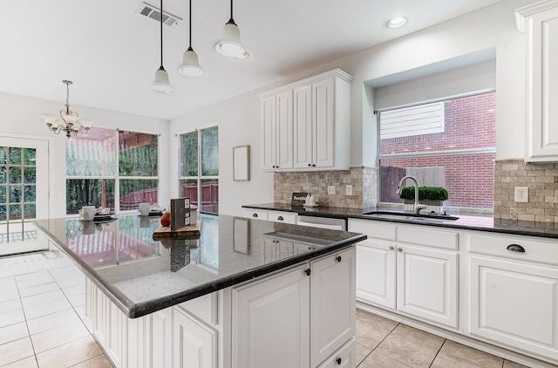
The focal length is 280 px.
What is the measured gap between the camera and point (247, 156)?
4.61 metres

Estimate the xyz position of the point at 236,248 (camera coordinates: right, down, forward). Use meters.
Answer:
(-0.19, 0.30, 1.29)

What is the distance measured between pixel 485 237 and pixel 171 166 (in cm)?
610

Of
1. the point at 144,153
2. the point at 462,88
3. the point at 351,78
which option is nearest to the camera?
the point at 462,88

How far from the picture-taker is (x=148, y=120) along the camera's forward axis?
6281mm

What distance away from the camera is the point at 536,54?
1.97 m

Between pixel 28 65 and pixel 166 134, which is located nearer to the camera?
pixel 28 65

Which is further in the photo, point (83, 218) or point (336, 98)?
point (336, 98)

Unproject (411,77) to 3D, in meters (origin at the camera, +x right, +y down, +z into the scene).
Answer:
(1.43, -1.16, 3.06)

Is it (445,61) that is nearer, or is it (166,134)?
(445,61)

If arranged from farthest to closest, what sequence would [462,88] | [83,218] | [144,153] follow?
[144,153], [462,88], [83,218]

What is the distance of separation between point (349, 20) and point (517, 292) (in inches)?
100

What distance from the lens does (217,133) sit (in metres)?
5.39

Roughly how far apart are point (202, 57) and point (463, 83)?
284 cm

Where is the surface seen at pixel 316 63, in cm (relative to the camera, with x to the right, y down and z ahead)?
(48, -153, 357)

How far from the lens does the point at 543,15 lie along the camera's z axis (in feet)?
6.37

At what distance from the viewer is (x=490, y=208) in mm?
2650

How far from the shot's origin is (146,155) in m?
6.39

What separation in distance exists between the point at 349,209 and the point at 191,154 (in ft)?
13.4

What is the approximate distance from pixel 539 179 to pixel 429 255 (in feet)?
3.37

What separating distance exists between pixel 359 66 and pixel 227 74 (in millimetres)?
1777

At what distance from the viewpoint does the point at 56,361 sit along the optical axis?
79.6 inches

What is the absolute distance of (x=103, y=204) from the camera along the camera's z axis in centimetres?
577
